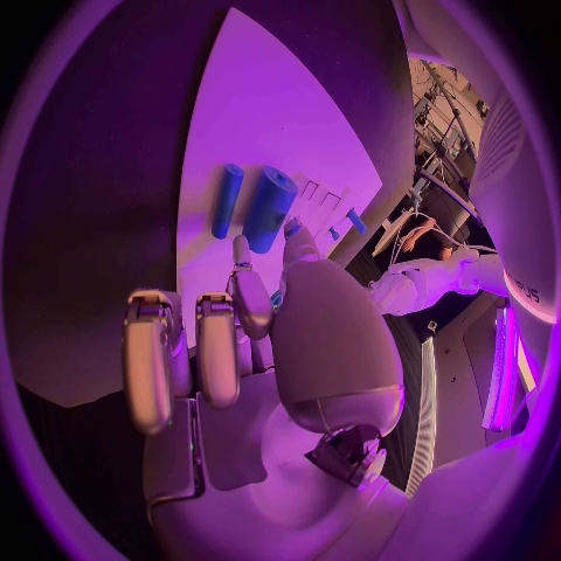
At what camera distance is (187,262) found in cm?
14.4

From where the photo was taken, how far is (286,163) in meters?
0.129

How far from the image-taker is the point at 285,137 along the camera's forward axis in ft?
0.356

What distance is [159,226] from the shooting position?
102mm

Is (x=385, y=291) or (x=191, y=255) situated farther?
(x=385, y=291)

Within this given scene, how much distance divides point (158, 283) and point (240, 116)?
0.147 m

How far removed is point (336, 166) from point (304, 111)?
0.086m

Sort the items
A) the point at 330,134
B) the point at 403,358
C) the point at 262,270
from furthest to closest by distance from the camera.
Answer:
the point at 403,358, the point at 262,270, the point at 330,134

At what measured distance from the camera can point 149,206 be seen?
0.282 feet

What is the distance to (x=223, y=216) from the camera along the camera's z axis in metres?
0.115

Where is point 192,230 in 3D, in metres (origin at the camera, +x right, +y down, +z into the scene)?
(-0.073, -0.034, 0.122)

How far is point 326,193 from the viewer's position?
0.550 feet

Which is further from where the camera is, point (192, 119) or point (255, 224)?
point (255, 224)

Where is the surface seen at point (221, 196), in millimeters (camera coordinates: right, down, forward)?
(-41, -50, 106)

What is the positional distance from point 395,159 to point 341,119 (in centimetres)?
24.6

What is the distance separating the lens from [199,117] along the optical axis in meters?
0.067

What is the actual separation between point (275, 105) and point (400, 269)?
43.8 centimetres

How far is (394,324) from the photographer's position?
1774 millimetres

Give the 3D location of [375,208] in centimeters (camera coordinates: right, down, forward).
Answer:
(29.3, -16.9, 38.9)

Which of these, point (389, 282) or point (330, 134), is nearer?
point (330, 134)

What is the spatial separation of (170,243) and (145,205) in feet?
0.130

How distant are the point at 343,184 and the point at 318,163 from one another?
0.252 ft

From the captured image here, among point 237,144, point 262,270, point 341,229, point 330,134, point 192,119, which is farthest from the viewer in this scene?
point 341,229
